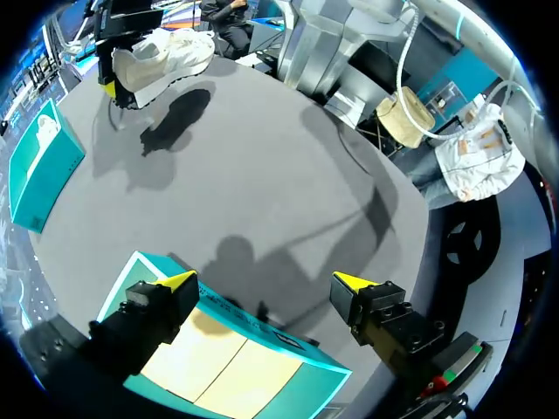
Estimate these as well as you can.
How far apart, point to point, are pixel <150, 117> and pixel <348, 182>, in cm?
57.4 cm
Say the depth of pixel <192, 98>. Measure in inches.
16.9 in
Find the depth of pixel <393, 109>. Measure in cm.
138.2 cm
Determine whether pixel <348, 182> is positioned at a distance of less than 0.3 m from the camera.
no
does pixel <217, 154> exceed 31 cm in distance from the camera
yes
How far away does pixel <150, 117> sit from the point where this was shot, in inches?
15.0 in
